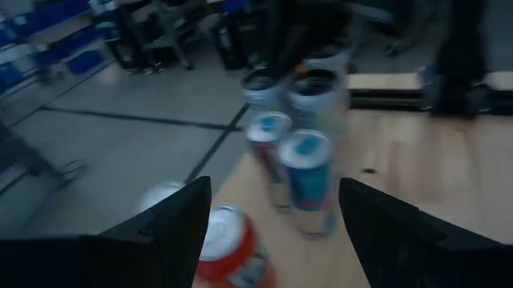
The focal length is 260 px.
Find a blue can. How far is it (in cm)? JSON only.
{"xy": [305, 150], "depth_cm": 24.2}
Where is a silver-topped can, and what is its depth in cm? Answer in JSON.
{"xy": [269, 125], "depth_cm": 28.7}
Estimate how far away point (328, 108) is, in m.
0.28
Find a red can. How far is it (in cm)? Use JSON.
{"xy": [234, 265], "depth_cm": 20.2}
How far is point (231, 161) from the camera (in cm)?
194.4
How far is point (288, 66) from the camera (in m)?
0.25
